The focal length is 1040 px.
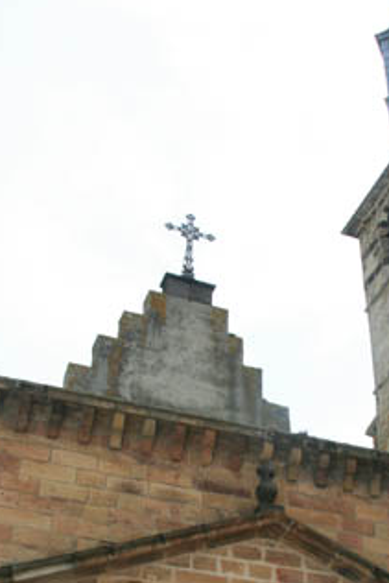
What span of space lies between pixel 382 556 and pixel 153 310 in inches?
175

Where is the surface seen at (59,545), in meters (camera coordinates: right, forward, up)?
(-1.41, 10.67, -2.64)

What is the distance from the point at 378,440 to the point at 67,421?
9285 mm

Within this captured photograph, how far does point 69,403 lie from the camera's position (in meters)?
11.4

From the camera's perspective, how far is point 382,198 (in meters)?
22.0

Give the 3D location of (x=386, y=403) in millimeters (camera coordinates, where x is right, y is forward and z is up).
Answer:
(3586, 19220, -2073)

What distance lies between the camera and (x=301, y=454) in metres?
12.3

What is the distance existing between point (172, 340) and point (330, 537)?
137 inches

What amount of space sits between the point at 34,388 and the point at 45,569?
2.12 m

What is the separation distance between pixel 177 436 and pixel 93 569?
2.00m

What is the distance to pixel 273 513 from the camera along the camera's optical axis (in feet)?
37.3

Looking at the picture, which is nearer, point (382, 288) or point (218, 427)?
point (218, 427)

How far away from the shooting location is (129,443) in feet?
38.2

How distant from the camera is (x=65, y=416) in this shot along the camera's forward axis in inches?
450

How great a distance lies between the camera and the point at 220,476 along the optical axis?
467 inches

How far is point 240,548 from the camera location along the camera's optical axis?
36.7 ft

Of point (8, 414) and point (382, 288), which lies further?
point (382, 288)

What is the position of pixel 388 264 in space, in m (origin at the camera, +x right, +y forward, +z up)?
(3.88, 20.93, 0.53)

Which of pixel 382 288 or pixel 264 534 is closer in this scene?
pixel 264 534

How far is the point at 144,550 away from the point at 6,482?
163 centimetres

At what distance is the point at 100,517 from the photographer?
435 inches
